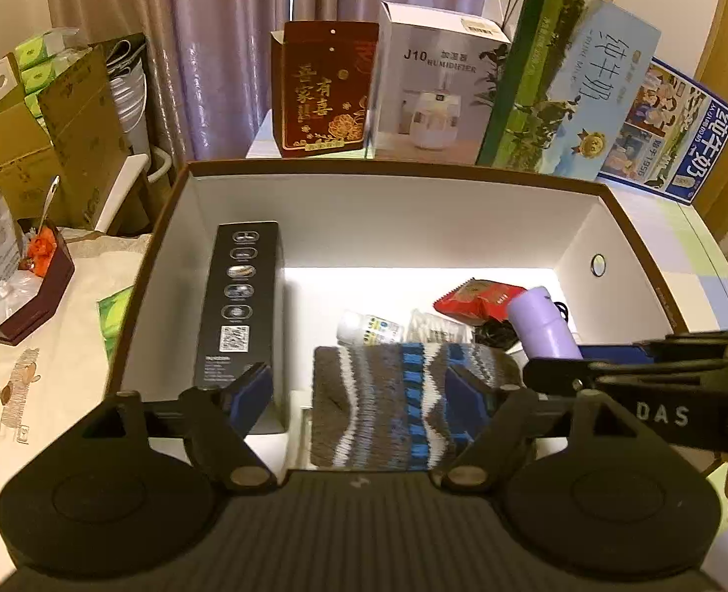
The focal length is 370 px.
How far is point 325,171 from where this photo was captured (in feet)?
0.795

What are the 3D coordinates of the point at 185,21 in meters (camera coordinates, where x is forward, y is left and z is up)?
(0.913, 0.623, 0.943)

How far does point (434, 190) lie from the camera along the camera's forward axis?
260mm

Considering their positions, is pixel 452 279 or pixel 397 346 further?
pixel 452 279

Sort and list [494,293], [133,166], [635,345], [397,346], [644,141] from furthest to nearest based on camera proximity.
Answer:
1. [133,166]
2. [644,141]
3. [494,293]
4. [397,346]
5. [635,345]

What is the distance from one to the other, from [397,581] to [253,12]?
1395mm

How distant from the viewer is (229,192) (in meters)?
0.245

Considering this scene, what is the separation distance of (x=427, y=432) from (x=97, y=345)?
2.005 ft

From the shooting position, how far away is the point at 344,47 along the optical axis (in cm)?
32.7

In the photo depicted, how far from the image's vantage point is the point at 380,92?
1.204 ft

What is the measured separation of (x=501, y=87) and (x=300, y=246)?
0.288m

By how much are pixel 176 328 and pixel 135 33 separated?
133.2 centimetres

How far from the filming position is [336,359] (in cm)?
22.1

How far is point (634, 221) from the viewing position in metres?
0.433

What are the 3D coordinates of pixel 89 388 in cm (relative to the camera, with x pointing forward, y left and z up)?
(48.7, 46.2, -16.2)

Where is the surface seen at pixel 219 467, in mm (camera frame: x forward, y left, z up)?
(62, 27, -33)

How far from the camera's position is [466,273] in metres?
0.339

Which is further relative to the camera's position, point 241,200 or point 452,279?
point 452,279

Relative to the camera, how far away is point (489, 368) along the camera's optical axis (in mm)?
233

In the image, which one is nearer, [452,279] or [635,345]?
[635,345]

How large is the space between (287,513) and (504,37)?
0.439 metres

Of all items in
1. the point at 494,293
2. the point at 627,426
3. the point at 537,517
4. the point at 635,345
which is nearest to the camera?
the point at 537,517

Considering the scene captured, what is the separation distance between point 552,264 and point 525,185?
122 mm
